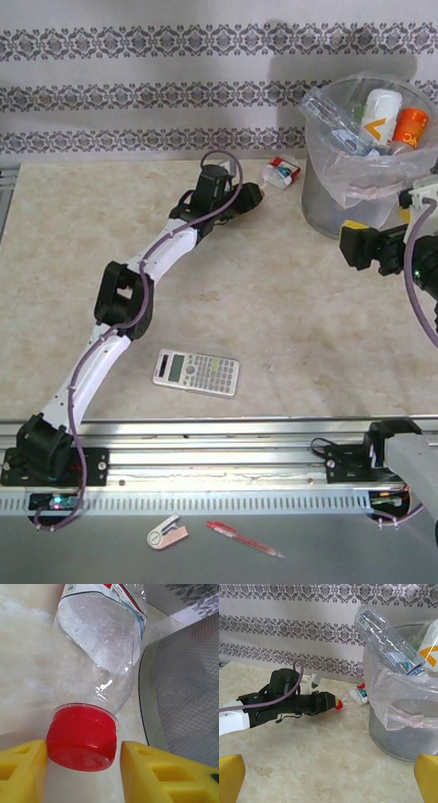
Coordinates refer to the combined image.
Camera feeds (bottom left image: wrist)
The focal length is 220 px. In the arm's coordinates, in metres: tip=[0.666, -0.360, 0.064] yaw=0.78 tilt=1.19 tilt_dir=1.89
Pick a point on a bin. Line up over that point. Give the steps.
Bin: at (209, 691)
Going straight down, the gripper lands at: (84, 750)
Gap right in the picture ≈ 0.108 m
Gap up in the picture ≈ 0.055 m
Picture right, in the arm's axes = (cos(yaw), sin(yaw)) = (cos(0.78), sin(0.78)) = (0.711, 0.703)
Picture up, in the arm's axes = (-sin(yaw), cos(yaw)) = (-0.703, 0.711)
Move = gap right × picture right + gap up × picture up = 0.108 × (0.711, 0.703) + 0.055 × (-0.703, 0.711) = (0.038, 0.115) m
New position = tip + move = (0.666, -0.360) + (0.038, 0.115) = (0.704, -0.245) m
Length of the move = √(0.038² + 0.115²) = 0.121 m
Lined up before moving (within 0.02 m)? 0.121 ≥ 0.02, so no
